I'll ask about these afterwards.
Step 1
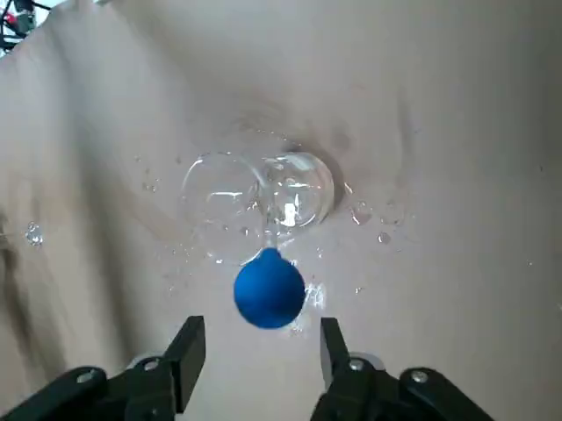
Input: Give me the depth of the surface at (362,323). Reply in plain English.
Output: The camera is separated from the surface at (362,323) by 35.0 cm.
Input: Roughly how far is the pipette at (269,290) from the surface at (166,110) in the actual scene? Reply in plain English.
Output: The estimated distance from the surface at (166,110) to the pipette at (269,290) is 37.1 cm.
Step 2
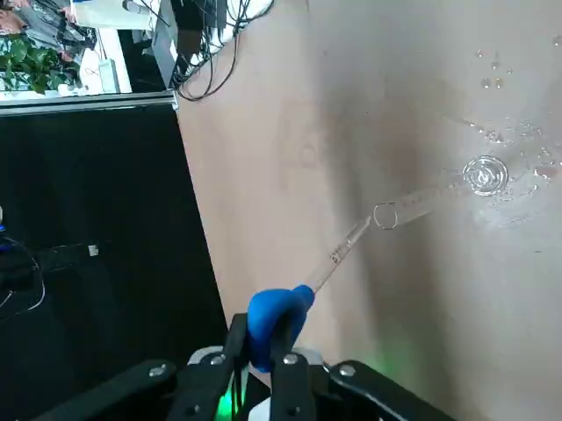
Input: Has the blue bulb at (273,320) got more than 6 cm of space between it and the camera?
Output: yes
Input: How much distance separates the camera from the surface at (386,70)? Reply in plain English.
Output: From where the picture was taken, the surface at (386,70) is about 58.3 cm away.
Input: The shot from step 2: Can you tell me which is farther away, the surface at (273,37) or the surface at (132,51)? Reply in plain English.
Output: When the surface at (273,37) and the surface at (132,51) are compared by camera distance, the farther is the surface at (132,51).
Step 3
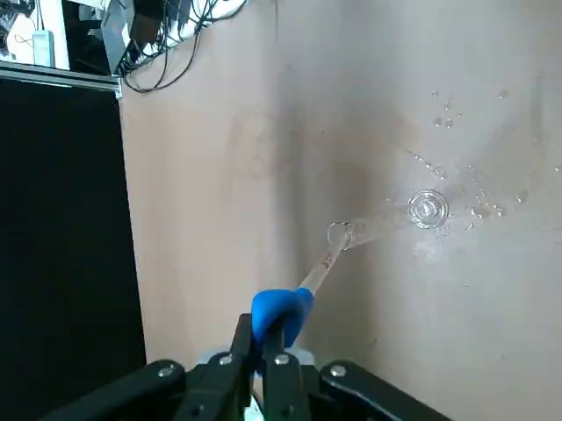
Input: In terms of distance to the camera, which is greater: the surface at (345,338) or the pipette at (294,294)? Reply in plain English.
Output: Comparing the surface at (345,338) with the pipette at (294,294), the object at greater depth is the surface at (345,338).
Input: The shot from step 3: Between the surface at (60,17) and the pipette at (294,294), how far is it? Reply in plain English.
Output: The direct distance between the pipette at (294,294) and the surface at (60,17) works out to 225.8 cm.
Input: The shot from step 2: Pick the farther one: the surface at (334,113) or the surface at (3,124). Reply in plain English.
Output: Ranking the surface at (334,113) and the surface at (3,124) by depth, the farther comes out as the surface at (3,124).
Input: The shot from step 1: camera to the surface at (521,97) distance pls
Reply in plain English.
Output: The range from the camera to the surface at (521,97) is 25.1 cm.
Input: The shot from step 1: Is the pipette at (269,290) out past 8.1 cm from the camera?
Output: yes
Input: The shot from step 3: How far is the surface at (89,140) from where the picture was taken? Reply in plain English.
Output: The picture puts the surface at (89,140) at a depth of 122.3 cm.
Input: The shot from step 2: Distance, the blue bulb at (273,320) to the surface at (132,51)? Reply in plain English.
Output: The blue bulb at (273,320) and the surface at (132,51) are 228.2 cm apart.
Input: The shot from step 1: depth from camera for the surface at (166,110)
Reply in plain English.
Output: The distance between the lens and the surface at (166,110) is 44.8 cm.
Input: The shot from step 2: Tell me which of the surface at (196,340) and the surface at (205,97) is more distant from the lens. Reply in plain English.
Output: As for the surface at (196,340) and the surface at (205,97), the farther away is the surface at (196,340).
